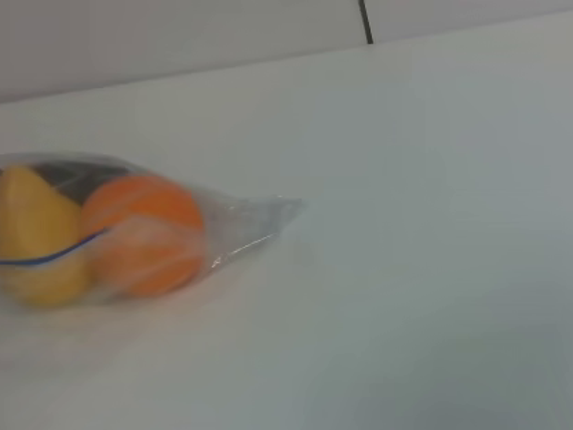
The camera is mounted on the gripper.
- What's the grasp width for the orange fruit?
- 0.067 meters
